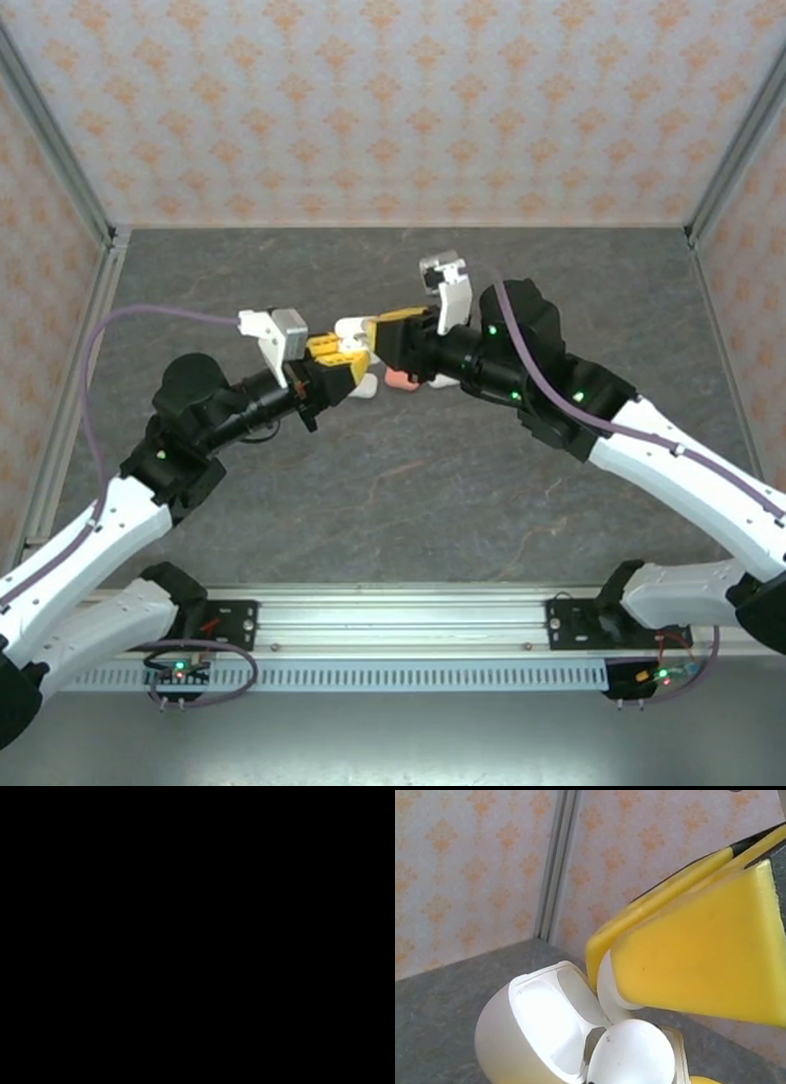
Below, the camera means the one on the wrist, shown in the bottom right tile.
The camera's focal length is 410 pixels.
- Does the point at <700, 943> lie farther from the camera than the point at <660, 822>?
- No
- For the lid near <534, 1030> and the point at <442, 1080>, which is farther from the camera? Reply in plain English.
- The point at <442, 1080>, by depth.
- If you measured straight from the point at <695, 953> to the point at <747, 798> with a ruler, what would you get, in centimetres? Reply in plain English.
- Best guess: 68.1 centimetres.
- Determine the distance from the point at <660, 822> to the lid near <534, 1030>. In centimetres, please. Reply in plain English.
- The distance is about 75.5 centimetres.
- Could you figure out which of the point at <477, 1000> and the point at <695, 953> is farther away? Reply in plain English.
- Probably the point at <477, 1000>.
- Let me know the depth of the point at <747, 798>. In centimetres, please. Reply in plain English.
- 67.6 centimetres, roughly.
